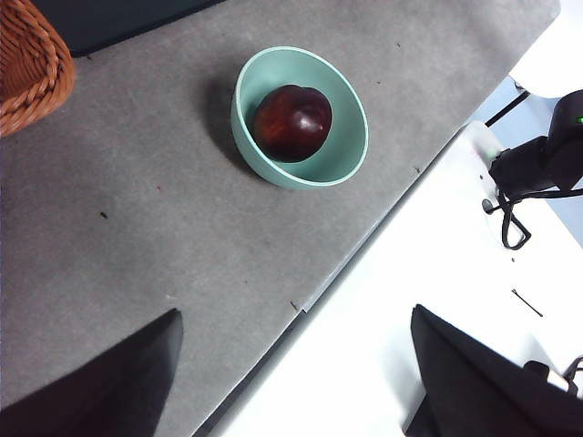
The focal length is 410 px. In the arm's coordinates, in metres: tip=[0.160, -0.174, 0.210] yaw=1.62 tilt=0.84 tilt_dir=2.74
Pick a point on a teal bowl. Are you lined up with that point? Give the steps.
Teal bowl: pixel (276, 67)
Spot straight below the gripper: (177, 357)
Error right in the picture ~ 0.051 m
Error up in the picture ~ 0.233 m
Picture right, in the arm's axes = (cos(yaw), sin(yaw)) = (cos(1.62), sin(1.62)) = (-0.049, 0.999)
Picture up, in the arm's axes = (-sin(yaw), cos(yaw)) = (-0.999, -0.049)
Move = error right * picture right + error up * picture up = 0.051 * (-0.049, 0.999) + 0.233 * (-0.999, -0.049) = (-0.235, 0.040) m
Target = tip + move = (0.160, -0.174) + (-0.235, 0.040) = (-0.075, -0.134) m
Length of the move = sqrt((-0.235)**2 + 0.040**2) = 0.238 m
Lined up (within 0.02 m)? 0.238 >= 0.02, so no
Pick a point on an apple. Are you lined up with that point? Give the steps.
Apple: pixel (292, 122)
Spot straight below the gripper: (177, 357)
Error right in the picture ~ 0.058 m
Error up in the picture ~ 0.169 m
Picture right, in the arm's axes = (cos(yaw), sin(yaw)) = (cos(1.62), sin(1.62)) = (-0.049, 0.999)
Picture up, in the arm's axes = (-sin(yaw), cos(yaw)) = (-0.999, -0.049)
Move = error right * picture right + error up * picture up = 0.058 * (-0.049, 0.999) + 0.169 * (-0.999, -0.049) = (-0.172, 0.050) m
Target = tip + move = (0.160, -0.174) + (-0.172, 0.050) = (-0.012, -0.124) m
Length of the move = sqrt((-0.172)**2 + 0.050**2) = 0.179 m
Lined up (within 0.02 m)? 0.179 >= 0.02, so no
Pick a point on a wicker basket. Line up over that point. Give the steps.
Wicker basket: pixel (37, 67)
Spot straight below the gripper: (177, 357)
Error right in the picture ~ -0.108 m
Error up in the picture ~ 0.152 m
Picture right, in the arm's axes = (cos(yaw), sin(yaw)) = (cos(1.62), sin(1.62)) = (-0.049, 0.999)
Picture up, in the arm's axes = (-sin(yaw), cos(yaw)) = (-0.999, -0.049)
Move = error right * picture right + error up * picture up = -0.108 * (-0.049, 0.999) + 0.152 * (-0.999, -0.049) = (-0.147, -0.115) m
Target = tip + move = (0.160, -0.174) + (-0.147, -0.115) = (0.013, -0.289) m
Length of the move = sqrt((-0.147)**2 + (-0.115)**2) = 0.187 m
Already lined up (within 0.02 m)? 0.187 >= 0.02, so no
